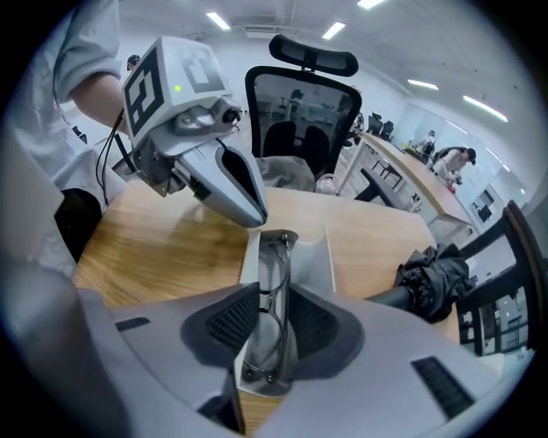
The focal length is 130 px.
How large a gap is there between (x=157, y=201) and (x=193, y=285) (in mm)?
171

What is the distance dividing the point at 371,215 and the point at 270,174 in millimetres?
439

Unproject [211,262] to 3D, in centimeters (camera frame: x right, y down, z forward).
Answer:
(-7.7, 5.1, 13.9)

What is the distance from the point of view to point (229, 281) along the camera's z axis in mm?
130

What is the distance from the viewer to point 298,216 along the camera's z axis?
7.80 inches

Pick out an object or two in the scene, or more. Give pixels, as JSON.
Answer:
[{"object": "open glasses case", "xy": [325, 257]}]

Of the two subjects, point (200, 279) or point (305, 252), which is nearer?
point (200, 279)

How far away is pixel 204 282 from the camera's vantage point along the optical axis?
12.4 cm

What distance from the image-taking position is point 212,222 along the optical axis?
17.2cm

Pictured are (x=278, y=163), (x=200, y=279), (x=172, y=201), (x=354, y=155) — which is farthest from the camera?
(x=354, y=155)

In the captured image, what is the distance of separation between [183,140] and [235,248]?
0.415 ft

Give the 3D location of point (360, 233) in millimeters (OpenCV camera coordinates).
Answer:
(142, 23, 193)

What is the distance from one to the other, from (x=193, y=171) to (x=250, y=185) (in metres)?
0.066

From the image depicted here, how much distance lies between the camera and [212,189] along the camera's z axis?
99mm

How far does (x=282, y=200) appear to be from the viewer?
21.4cm

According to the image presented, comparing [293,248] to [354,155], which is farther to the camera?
[354,155]

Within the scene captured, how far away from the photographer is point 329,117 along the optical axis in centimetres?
47.7

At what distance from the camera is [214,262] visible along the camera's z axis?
14.0 centimetres
